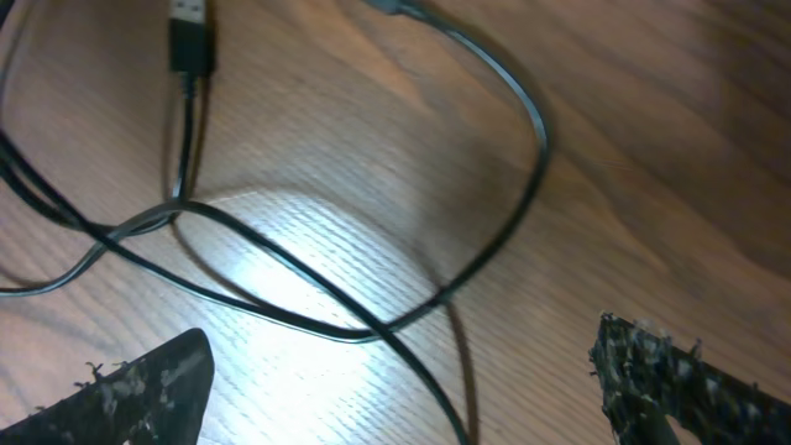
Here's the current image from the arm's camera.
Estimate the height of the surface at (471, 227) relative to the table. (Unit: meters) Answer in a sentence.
It's 0.000 m up.
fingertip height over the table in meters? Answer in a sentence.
The drop is 0.075 m.
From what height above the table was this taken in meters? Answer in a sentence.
It's 0.163 m up.
